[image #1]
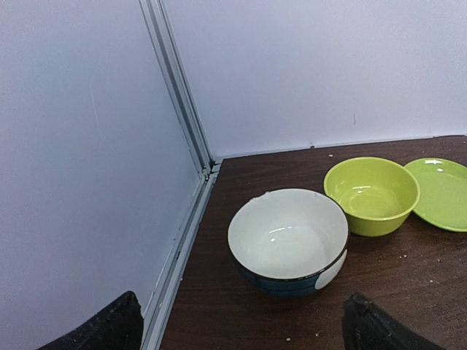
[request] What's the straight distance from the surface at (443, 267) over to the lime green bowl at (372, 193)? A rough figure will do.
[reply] ~13 centimetres.
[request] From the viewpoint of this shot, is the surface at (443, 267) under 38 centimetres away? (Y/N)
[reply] Y.
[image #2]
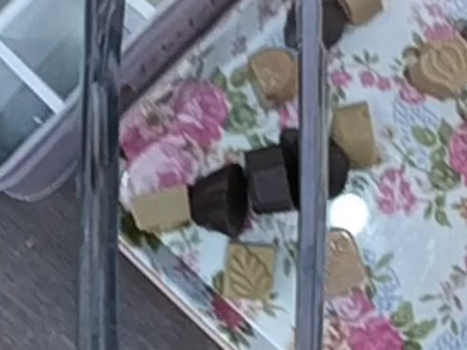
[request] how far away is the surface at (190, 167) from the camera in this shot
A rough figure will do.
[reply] ~24 centimetres.
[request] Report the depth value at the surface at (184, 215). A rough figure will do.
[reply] ~22 centimetres.
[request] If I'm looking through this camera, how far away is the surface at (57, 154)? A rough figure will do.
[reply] ~21 centimetres.
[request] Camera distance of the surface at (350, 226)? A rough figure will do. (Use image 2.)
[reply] ~23 centimetres.
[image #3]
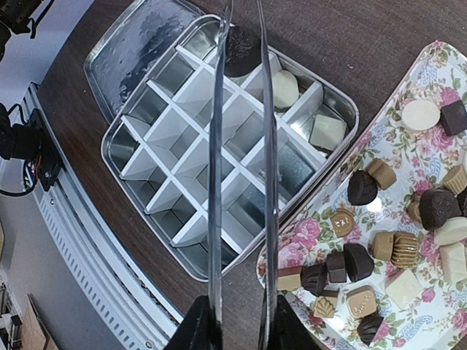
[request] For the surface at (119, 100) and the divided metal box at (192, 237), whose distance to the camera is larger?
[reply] The surface at (119, 100).
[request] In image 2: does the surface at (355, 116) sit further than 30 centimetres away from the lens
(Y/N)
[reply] N.
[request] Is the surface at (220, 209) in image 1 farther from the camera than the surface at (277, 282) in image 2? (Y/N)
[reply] Y.
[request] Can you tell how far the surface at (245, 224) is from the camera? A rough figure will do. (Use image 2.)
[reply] ~24 centimetres.
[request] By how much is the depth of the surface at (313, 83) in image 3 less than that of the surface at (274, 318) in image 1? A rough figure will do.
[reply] 3 centimetres.
